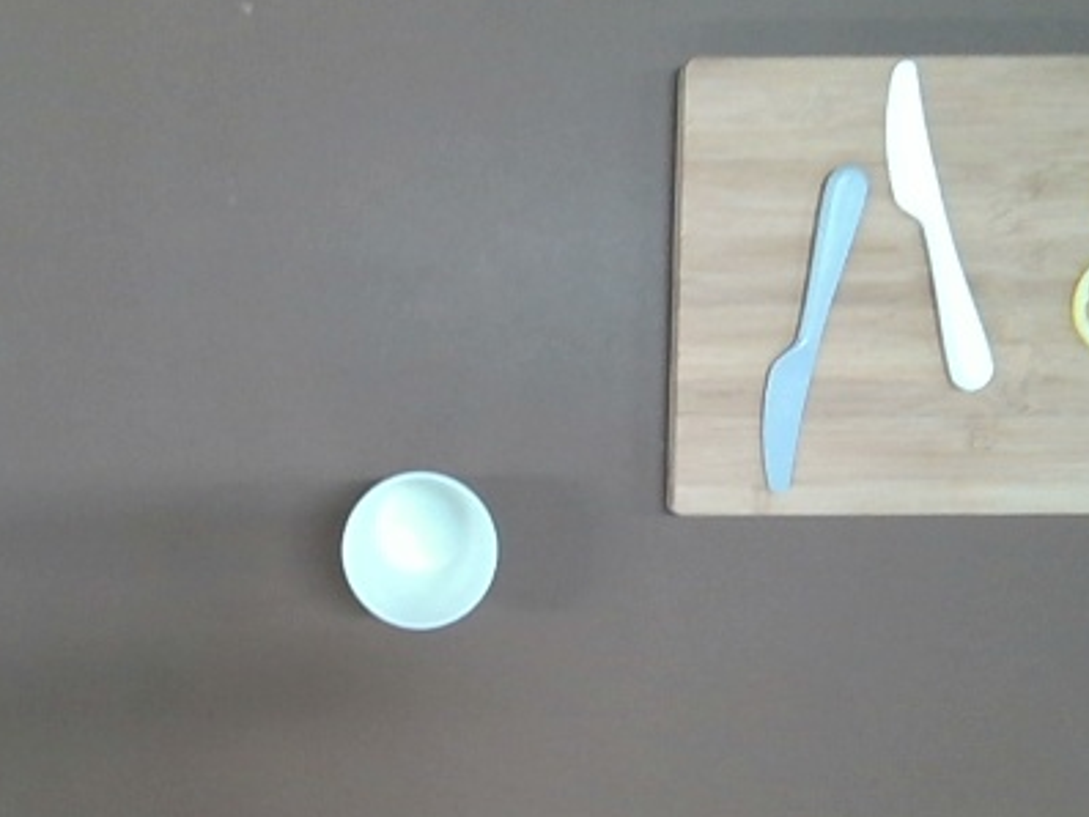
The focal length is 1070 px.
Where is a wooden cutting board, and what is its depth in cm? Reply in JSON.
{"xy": [1076, 431], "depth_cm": 57.7}
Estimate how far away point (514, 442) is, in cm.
59.2
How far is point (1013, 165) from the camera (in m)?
0.553
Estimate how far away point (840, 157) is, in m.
0.553
